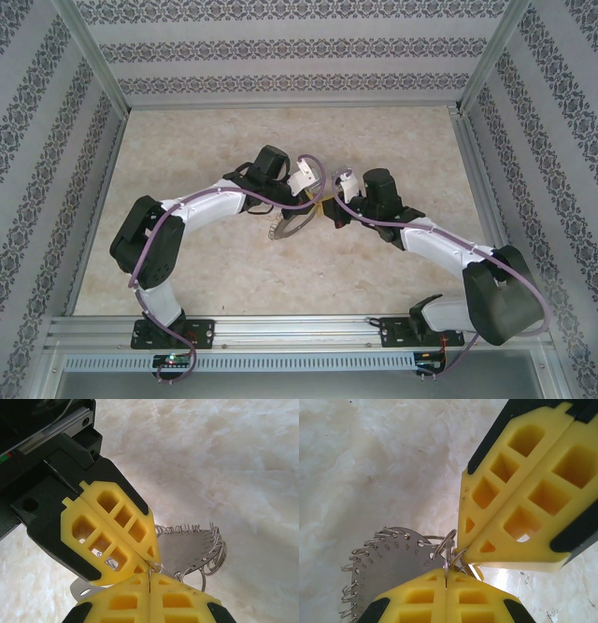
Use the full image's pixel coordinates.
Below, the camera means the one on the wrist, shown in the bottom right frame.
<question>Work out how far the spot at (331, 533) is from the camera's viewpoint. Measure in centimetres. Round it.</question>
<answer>19 cm</answer>
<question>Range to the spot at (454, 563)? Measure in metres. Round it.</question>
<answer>0.08 m</answer>
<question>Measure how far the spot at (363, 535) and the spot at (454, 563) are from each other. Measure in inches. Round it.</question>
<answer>6 in</answer>
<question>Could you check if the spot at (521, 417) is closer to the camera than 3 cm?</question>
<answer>nope</answer>
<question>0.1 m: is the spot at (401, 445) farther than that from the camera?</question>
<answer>yep</answer>
